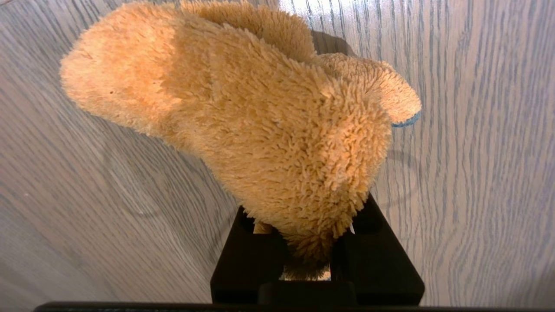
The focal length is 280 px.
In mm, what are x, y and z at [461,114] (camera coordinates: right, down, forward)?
(144, -30, 212)

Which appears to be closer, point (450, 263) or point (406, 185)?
point (406, 185)

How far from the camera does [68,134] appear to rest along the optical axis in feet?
0.737

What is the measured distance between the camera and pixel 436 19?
0.177 m

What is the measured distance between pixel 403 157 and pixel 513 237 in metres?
0.178

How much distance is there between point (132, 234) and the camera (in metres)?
0.288

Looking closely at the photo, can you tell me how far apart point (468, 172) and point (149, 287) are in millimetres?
369

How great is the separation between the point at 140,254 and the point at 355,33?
30.3 cm

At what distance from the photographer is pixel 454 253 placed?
0.302 meters

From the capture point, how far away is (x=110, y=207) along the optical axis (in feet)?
0.879

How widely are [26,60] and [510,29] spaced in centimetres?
32.6

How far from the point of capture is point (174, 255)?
0.305 m

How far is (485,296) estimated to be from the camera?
0.350 metres

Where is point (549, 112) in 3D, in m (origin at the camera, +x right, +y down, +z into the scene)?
(0.213, -0.031, 0.212)

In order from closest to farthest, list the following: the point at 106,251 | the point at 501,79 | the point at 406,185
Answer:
the point at 501,79, the point at 406,185, the point at 106,251

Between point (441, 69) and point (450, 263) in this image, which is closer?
point (441, 69)

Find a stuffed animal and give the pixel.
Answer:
(260,121)

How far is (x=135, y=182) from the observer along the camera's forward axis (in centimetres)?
25.0
